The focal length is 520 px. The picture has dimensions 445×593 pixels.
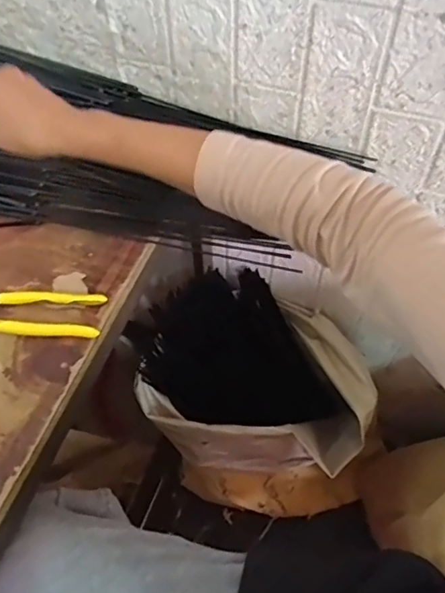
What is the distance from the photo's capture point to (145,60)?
0.592 m

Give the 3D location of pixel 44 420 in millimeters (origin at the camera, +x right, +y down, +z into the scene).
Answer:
(-159, 110, 464)

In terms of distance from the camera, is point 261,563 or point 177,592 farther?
point 261,563

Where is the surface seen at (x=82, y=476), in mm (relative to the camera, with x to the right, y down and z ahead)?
(-281, 360, 1050)

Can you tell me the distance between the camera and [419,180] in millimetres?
592

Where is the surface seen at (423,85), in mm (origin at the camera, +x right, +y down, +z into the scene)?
(195, -205, 500)

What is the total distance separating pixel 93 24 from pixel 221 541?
3.289ft

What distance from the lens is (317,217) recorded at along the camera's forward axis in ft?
1.234

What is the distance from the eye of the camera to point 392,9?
45.3cm

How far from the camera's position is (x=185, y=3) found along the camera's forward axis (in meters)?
0.520

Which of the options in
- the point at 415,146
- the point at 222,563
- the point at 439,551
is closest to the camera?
the point at 222,563

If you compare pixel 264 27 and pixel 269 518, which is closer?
pixel 264 27

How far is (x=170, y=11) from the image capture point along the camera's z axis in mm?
531

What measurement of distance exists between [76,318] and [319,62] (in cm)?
35.7

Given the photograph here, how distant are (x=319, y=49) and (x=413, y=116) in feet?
0.392

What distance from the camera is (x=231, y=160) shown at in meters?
0.388

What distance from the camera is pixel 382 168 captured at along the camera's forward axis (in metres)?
0.597

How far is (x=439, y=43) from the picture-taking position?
462 millimetres

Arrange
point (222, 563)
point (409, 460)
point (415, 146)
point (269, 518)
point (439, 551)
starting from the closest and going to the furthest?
1. point (222, 563)
2. point (415, 146)
3. point (439, 551)
4. point (409, 460)
5. point (269, 518)

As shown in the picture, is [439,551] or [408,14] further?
[439,551]

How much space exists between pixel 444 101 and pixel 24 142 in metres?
0.395

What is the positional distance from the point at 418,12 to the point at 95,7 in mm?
337

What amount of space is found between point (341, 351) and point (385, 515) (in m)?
0.312
